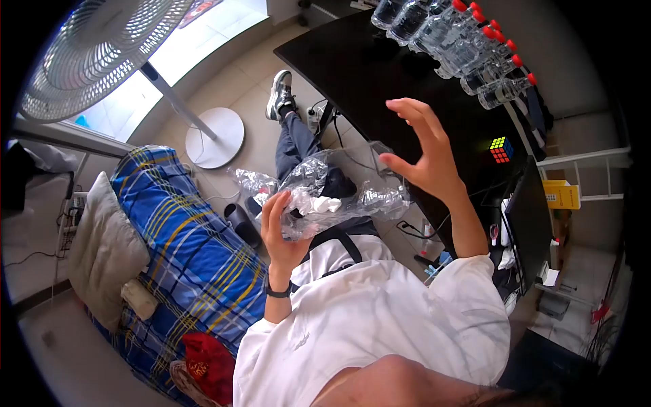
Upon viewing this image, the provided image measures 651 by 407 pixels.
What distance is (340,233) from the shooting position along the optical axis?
58.1 centimetres

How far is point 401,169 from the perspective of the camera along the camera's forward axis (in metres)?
0.26

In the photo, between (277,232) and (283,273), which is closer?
(277,232)

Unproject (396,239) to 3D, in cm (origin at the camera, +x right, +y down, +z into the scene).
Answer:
(47.7, 14.3, 123.2)

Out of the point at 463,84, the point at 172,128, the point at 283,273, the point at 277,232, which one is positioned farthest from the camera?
the point at 172,128

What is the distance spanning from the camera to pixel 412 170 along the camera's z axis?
0.26m

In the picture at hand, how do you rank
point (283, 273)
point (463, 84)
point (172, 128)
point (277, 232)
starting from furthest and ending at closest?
point (172, 128) → point (463, 84) → point (283, 273) → point (277, 232)

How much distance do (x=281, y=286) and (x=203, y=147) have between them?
3.097 ft

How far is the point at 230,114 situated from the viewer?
95.4 cm

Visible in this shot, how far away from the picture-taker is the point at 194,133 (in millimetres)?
933

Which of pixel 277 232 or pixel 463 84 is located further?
pixel 463 84

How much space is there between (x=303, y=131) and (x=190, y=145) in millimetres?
652

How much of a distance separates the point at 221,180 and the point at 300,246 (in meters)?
0.89

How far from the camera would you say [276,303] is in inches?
15.91

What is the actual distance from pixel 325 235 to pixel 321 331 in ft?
0.94

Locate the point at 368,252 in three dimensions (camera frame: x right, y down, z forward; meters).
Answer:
(0.132, 0.097, 0.552)

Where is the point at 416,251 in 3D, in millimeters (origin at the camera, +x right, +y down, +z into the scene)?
(605, 216, 1196)

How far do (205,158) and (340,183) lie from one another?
2.888 feet

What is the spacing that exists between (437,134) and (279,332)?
44.1 cm

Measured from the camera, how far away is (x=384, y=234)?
1.24m

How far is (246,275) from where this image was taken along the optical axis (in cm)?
63.9

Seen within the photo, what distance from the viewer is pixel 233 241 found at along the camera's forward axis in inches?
30.31

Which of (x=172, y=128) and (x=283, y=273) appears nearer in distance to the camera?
(x=283, y=273)
